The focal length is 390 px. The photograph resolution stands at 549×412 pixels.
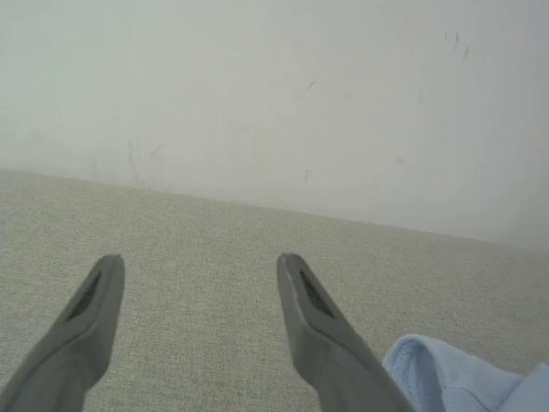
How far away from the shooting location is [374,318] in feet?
1.042

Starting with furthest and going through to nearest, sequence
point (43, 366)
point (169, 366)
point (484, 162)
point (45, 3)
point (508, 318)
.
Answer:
1. point (484, 162)
2. point (45, 3)
3. point (508, 318)
4. point (169, 366)
5. point (43, 366)

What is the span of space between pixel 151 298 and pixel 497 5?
533mm

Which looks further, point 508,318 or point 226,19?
point 226,19

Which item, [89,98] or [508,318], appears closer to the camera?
[508,318]

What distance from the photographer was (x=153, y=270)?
0.311 m

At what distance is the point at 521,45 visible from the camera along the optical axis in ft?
1.795

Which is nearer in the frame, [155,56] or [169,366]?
[169,366]

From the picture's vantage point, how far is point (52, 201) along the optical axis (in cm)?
38.1

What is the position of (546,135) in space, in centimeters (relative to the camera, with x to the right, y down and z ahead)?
(38.1, -9.8, 60.9)

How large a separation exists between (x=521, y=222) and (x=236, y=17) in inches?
21.36

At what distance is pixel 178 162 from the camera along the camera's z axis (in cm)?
59.6

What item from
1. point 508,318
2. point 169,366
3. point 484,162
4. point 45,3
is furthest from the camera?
point 484,162

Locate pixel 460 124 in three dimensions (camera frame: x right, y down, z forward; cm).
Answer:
(25.6, -11.2, 59.4)

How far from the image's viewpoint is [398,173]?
62.5 centimetres

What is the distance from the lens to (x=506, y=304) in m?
0.381

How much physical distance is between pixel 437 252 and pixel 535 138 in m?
0.284

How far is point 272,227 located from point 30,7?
422 mm

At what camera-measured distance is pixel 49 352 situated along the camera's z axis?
65 millimetres

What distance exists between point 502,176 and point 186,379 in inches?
23.02

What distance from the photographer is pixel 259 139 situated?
0.587 metres

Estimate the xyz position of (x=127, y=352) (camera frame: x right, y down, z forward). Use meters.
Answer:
(-0.093, 0.094, 0.234)

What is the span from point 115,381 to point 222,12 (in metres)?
0.451
